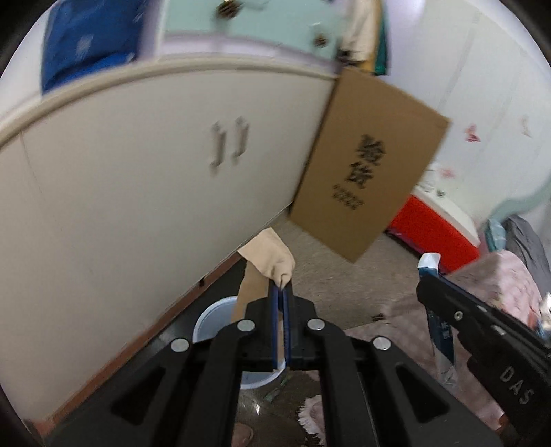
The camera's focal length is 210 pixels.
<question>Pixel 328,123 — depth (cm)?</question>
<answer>The depth is 73.5 centimeters.</answer>
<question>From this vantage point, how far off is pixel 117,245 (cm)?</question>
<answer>Estimated at 32.2 centimeters.</answer>
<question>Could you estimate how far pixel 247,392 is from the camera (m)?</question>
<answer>Around 0.555 meters.</answer>
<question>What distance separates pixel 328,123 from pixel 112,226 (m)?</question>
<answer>About 0.778 meters, straight-line.</answer>
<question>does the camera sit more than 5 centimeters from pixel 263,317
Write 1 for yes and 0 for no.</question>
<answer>1</answer>
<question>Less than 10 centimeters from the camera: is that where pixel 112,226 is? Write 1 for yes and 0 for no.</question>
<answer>0</answer>
